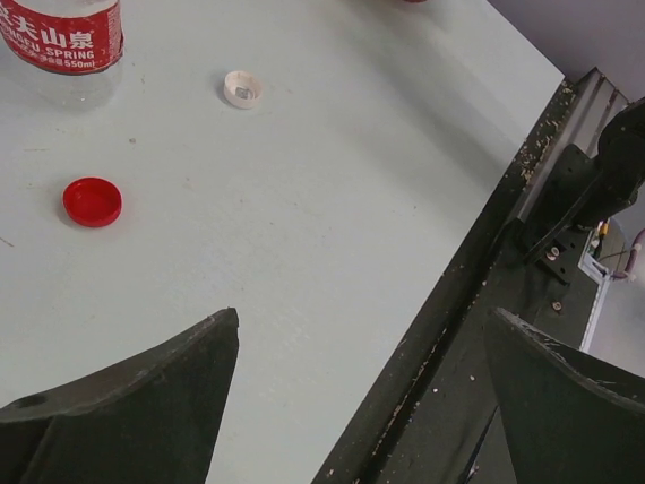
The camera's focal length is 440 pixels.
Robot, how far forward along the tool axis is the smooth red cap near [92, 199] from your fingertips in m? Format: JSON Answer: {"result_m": 0.133}
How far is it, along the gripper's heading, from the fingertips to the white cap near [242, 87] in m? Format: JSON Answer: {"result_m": 0.272}
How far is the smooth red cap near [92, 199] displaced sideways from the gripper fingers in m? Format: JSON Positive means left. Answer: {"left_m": 0.176}
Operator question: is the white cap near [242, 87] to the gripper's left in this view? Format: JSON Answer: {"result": true}
